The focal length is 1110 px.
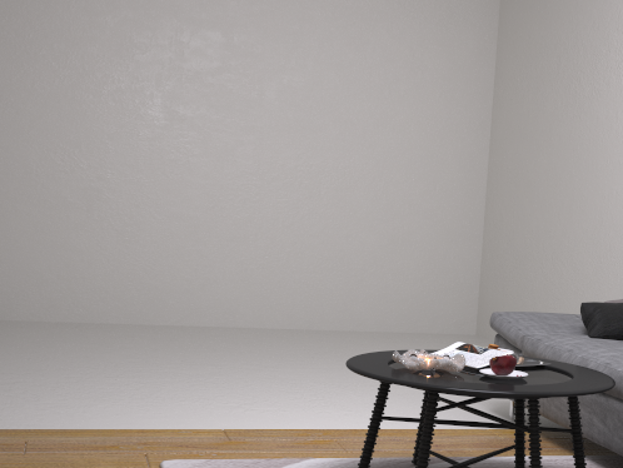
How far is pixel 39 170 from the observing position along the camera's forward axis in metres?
8.18

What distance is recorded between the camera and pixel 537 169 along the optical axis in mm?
7883

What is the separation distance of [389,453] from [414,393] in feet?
5.02

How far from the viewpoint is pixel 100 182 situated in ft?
27.1

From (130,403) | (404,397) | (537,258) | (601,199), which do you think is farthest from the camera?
(537,258)

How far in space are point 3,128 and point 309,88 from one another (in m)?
2.19

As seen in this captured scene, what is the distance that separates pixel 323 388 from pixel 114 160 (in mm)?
3036

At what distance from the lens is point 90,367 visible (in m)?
6.31

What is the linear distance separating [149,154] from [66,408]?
3.46 metres

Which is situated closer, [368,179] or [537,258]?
[537,258]

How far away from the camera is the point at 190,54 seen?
329 inches

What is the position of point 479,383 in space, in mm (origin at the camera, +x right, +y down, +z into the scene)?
(538, 481, 3529)

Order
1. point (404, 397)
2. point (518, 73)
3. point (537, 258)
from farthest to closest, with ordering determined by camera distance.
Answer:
point (518, 73)
point (537, 258)
point (404, 397)

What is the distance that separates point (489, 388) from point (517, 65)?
17.6 ft

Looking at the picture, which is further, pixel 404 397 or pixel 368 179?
pixel 368 179

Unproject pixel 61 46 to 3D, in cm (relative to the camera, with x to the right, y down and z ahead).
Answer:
(-175, -133, 816)

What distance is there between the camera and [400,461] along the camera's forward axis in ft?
14.0

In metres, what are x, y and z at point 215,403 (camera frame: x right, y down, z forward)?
(-0.45, 0.81, 5.41)

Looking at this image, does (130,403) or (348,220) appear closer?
(130,403)

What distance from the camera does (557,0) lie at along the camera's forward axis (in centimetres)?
771

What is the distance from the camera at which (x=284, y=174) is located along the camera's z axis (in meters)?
8.53

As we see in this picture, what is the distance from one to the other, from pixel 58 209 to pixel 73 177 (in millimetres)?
253

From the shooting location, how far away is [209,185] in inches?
332
